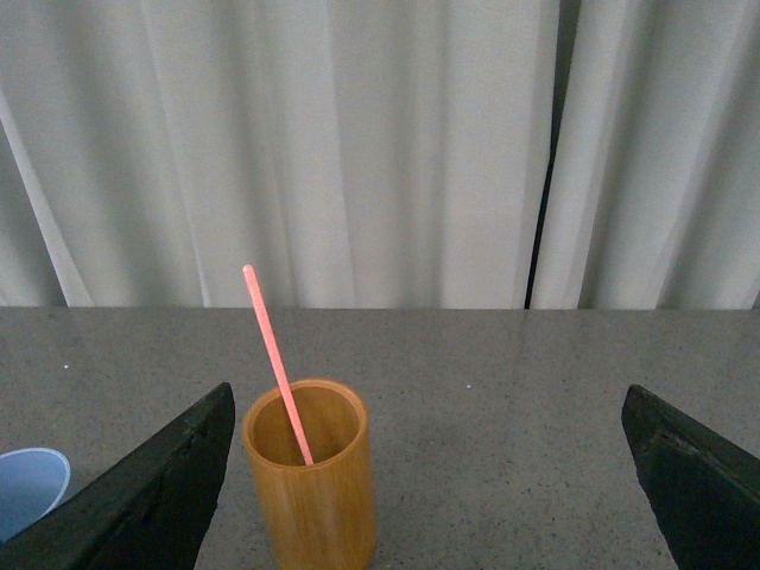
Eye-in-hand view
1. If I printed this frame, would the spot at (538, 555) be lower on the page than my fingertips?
yes
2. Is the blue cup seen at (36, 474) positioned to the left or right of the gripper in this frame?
left
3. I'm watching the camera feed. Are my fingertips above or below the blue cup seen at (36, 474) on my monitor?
above
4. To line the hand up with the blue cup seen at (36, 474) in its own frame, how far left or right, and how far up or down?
left 9.2 in / down 7.4 in
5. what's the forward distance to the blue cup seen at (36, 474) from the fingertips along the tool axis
5.0 in
